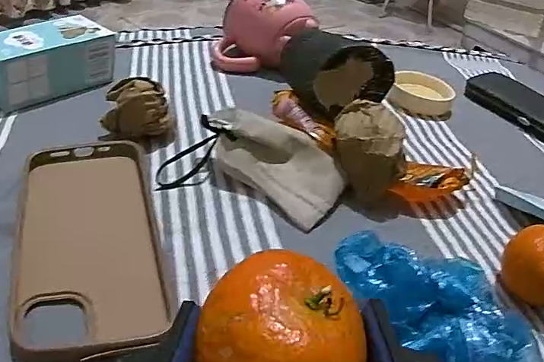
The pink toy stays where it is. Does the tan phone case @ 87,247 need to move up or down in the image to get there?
Up

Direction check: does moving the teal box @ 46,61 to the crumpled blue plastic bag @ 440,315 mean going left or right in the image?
Right

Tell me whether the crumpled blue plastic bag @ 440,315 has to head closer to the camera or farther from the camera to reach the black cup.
Farther

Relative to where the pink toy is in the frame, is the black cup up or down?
Down

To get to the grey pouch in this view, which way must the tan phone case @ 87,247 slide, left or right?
Right

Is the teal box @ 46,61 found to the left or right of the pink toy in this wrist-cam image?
Left

